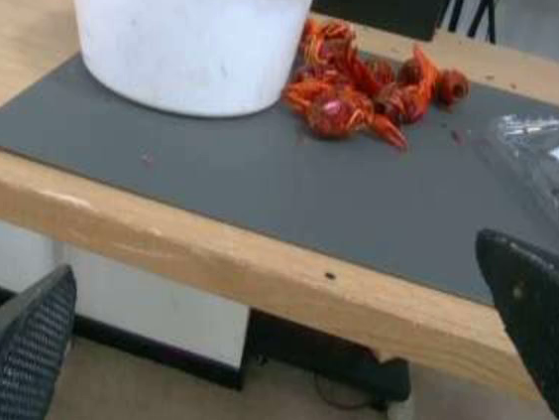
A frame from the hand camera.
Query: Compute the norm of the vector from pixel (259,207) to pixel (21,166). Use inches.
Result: Best guess: 5.6 in.
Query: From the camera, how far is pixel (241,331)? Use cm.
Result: Around 116.9 cm.
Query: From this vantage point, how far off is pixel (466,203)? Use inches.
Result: About 14.6 in.
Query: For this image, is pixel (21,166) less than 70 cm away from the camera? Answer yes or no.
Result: Yes.
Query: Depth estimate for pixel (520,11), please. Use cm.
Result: Maybe 269.4 cm.
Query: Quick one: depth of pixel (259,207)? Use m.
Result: About 0.300 m.
